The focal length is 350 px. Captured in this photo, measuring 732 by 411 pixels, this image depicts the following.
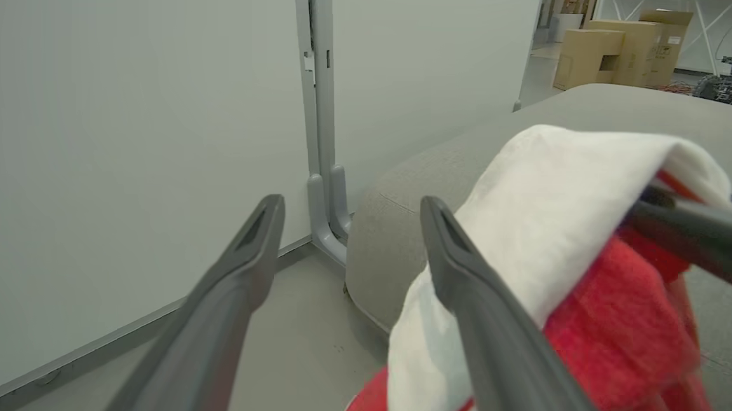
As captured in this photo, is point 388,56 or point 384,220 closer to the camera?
point 384,220

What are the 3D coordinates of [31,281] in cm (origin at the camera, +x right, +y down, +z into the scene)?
(-49.1, 11.4, 45.9)

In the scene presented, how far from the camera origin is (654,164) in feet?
0.34

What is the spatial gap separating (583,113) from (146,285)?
1.01m

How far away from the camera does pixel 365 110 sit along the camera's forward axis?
2.702 ft

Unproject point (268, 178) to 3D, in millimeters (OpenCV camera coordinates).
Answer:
(-199, -57, 691)

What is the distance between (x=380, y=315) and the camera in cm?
57.0

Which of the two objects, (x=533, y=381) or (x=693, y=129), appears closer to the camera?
(x=533, y=381)

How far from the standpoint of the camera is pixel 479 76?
44.47 inches

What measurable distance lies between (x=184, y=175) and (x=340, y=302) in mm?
419

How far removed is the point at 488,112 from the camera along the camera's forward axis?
1.26m

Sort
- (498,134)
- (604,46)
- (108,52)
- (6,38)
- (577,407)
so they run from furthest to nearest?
1. (604,46)
2. (498,134)
3. (108,52)
4. (6,38)
5. (577,407)

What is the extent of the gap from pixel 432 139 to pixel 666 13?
298.7cm

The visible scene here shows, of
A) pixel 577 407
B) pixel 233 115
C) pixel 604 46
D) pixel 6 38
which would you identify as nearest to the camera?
pixel 577 407

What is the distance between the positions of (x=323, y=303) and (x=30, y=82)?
62.2 centimetres

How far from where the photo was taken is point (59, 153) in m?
0.43

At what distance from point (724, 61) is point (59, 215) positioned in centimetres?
430.6

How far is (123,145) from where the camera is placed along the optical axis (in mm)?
479

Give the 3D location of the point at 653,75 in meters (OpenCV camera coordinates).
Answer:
(2.323, -1.048, 2.777)

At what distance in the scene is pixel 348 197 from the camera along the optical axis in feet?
2.97

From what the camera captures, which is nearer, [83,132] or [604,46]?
[83,132]

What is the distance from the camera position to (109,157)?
1.549 feet

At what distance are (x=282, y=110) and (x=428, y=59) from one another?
472 mm
